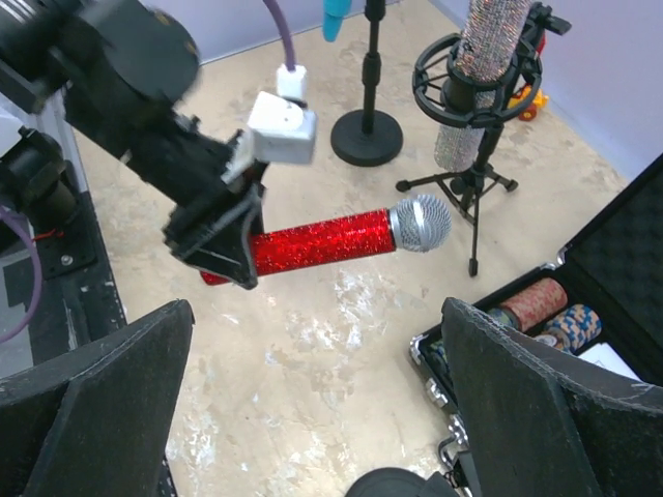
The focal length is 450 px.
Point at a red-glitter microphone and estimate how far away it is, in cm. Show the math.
Position in the image: (409, 227)
Edges: (256, 264), (449, 217)
Span in pixels = √((449 − 256)² + (264 − 217)²) = 199 px
True span ≈ 17.2 cm
Depth = focal length × true span ÷ span in pixels = 450 × 17.2 ÷ 199 = 38.9 cm
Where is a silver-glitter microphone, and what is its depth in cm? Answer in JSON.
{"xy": [495, 21], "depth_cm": 29.3}
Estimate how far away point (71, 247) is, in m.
0.60
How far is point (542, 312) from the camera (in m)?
0.50
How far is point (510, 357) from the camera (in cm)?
9.8
